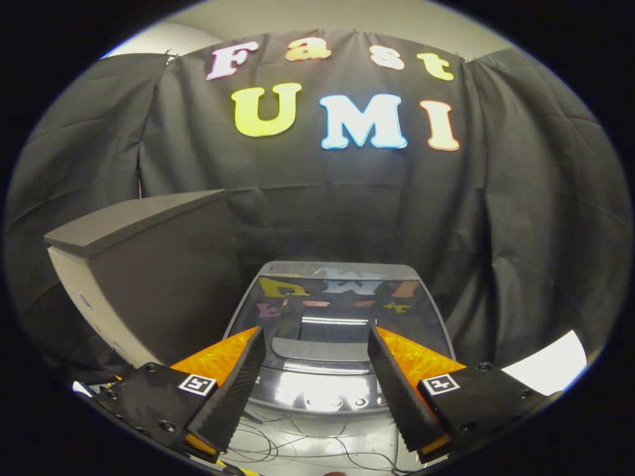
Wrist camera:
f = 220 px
[request] When you look at this photo, can you tell me which of the two, the spot at pixel (336, 184) or the spot at pixel (323, 276), is positioned farther away from the camera that took it?
[reply] The spot at pixel (336, 184)
[request] When you look at this photo, can you tell me which of the two, the spot at pixel (342, 369) or the spot at pixel (258, 125), is positioned farther away from the camera that took it?
[reply] The spot at pixel (258, 125)
[request] Not the pixel distance, the real one: how far is the spot at pixel (342, 369) from the spot at pixel (336, 184)?
[reply] 770 millimeters
[request] Find the real distance, not the image one, between the spot at pixel (323, 276) and the spot at pixel (417, 205).
[reply] 607 millimeters
[request] Distance of the spot at pixel (222, 121) from the lens?
[reply] 781 millimeters
[request] What's the depth to the spot at pixel (224, 119)?
[reply] 782 millimeters
